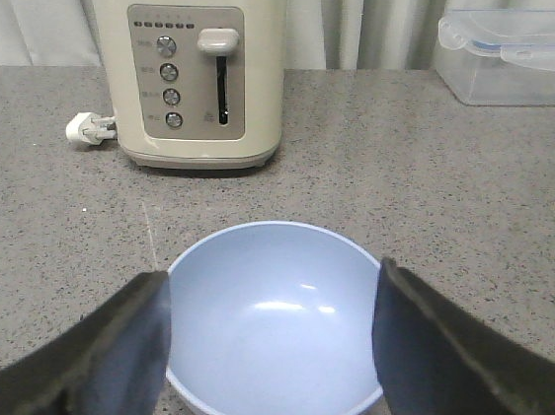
sensor-to-pixel [62, 58] distance: 0.62 m.
pixel [552, 222] depth: 0.41 m.
farthest of pixel [330, 301] and pixel [533, 54]: Pixel [533, 54].
pixel [533, 54] ↔ pixel [552, 222] distance: 0.21 m.
estimated 3D distance, pixel [62, 58] to pixel [265, 21]: 0.38 m.
distance from camera to pixel [426, 381]: 0.09 m.
3D distance between pixel [426, 381] and pixel [330, 301]: 0.23 m.
